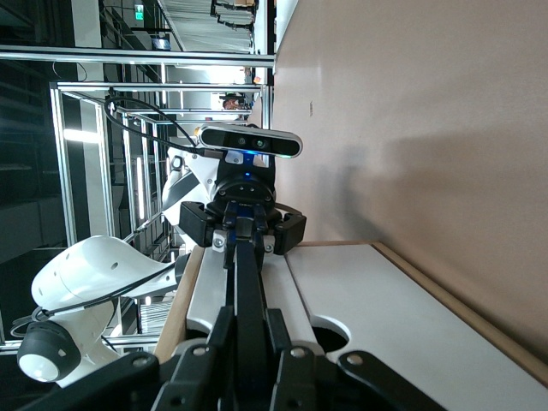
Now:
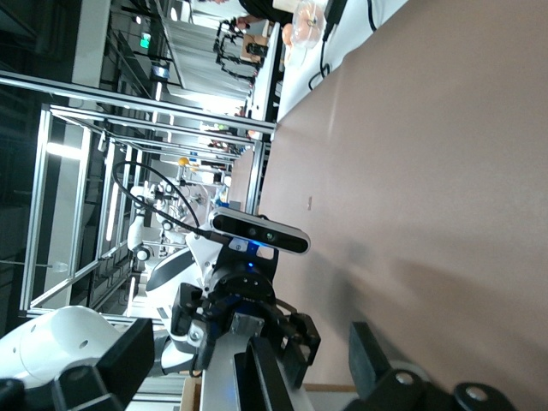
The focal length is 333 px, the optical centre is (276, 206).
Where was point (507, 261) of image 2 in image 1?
[482, 32]
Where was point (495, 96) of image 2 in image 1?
out of view
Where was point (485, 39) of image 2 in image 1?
out of view
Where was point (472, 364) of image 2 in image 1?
[458, 157]
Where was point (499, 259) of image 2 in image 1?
[475, 36]
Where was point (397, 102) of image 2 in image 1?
out of view
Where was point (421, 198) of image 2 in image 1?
[403, 29]
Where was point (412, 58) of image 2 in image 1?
out of view
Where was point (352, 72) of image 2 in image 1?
out of view
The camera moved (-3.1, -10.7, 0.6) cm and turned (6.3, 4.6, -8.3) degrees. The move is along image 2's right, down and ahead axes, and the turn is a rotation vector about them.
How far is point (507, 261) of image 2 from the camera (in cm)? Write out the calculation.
Same point in image 1: (482, 32)
Lens distortion: small
Without the rotation = (482, 32) rotated by (-6.3, -4.6, 8.3) degrees = (457, 109)
Shift in y = 109 - 261 = -152 px
Pixels from centre = 109 - 206 = -97 px
Depth = (focal length × move down - pixels from centre × move ahead) / shift = (333 × (-10.7) - (-97) × 0.6) / (-152) = (-3563.1 - (-58.2)) / (-152) = -3504.9 / (-152) = 23.1 cm
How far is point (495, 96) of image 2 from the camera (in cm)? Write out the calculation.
Same point in image 1: out of view, so can't triangulate
Depth by eye ≈ 25.7 cm
